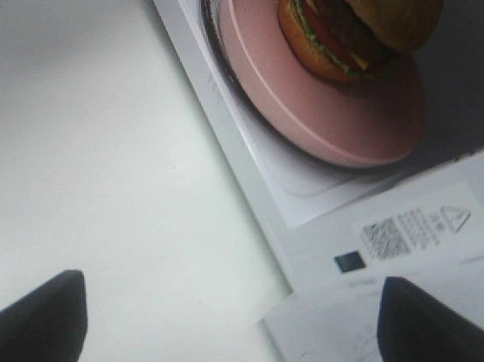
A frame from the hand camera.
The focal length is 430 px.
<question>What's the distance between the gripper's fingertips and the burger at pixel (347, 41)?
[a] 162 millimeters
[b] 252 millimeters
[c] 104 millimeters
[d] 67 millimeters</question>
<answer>b</answer>
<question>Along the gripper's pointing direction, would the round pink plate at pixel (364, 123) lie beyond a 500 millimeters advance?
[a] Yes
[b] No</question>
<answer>b</answer>
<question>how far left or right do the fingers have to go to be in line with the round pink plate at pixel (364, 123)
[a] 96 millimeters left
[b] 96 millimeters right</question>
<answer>b</answer>
